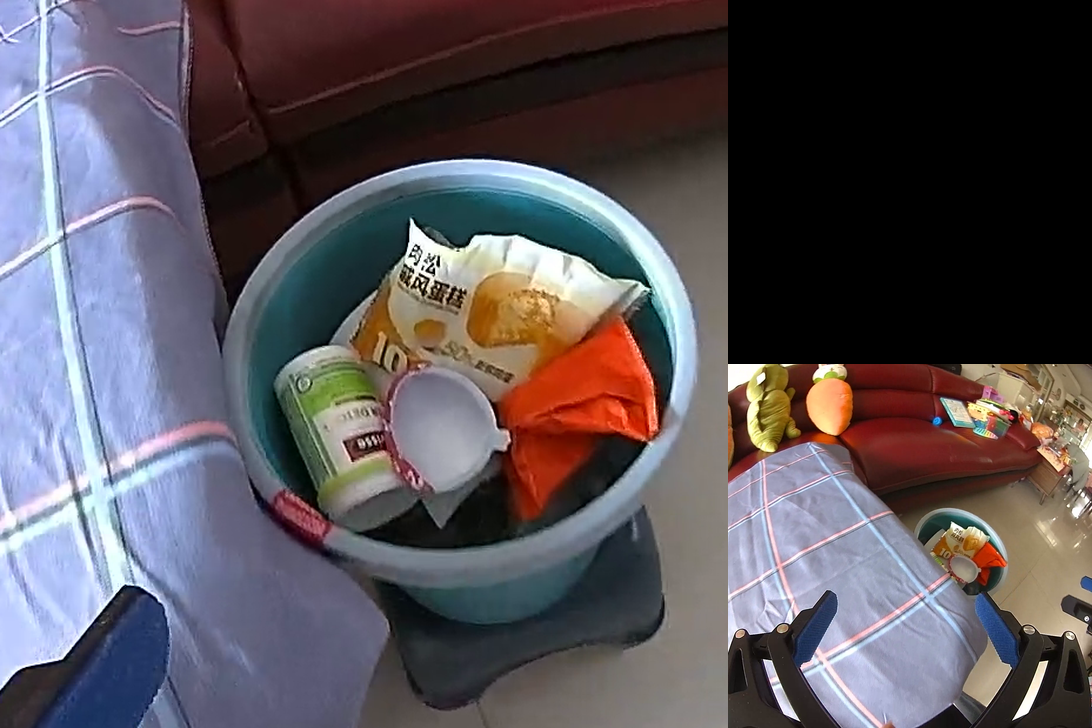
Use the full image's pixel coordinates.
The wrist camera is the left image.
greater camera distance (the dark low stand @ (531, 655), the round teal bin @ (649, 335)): The dark low stand
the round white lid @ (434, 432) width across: 5 cm
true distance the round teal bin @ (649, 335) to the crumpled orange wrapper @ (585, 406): 7 cm
